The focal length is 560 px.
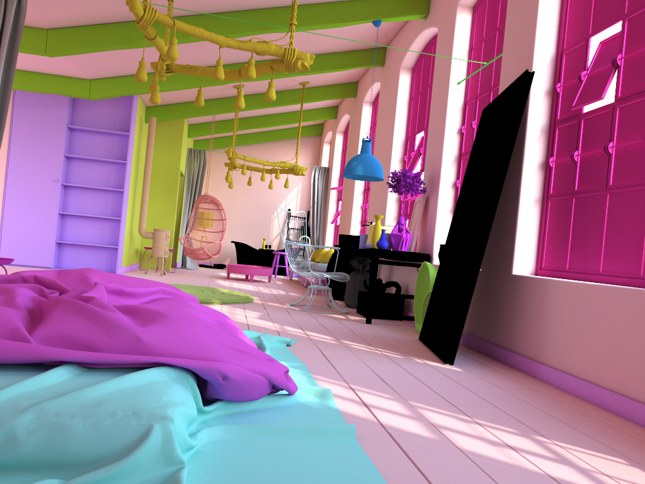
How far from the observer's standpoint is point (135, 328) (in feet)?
7.01

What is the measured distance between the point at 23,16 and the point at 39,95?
15.4 feet

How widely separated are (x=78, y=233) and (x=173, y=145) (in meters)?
3.00

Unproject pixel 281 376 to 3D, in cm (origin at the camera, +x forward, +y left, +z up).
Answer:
(250, 18, -57)

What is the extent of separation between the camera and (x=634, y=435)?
271 centimetres

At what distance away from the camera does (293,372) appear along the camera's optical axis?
3.35 m

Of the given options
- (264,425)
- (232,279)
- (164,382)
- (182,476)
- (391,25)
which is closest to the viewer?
(182,476)

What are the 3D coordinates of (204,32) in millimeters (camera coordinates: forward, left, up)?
(4608, 974, 1781)

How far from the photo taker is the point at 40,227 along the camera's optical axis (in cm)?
898

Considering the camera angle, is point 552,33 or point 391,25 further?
point 391,25

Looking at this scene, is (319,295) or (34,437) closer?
(34,437)

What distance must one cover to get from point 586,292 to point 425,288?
247cm

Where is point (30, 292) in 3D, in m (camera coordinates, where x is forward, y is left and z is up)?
(2.65, 1.38, -0.21)

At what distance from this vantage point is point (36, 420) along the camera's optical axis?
1.65m

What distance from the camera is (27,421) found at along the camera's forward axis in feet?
5.38

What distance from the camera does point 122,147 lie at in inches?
371

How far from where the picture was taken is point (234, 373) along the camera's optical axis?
7.42 ft

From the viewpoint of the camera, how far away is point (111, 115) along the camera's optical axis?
369 inches

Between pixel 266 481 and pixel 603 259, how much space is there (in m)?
2.88

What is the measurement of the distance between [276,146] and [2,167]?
292 inches

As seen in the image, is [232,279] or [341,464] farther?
[232,279]

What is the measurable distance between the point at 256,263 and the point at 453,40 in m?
8.60

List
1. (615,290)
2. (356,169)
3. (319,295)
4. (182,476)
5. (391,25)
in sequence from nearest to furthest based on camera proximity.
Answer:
(182,476) < (615,290) < (356,169) < (391,25) < (319,295)
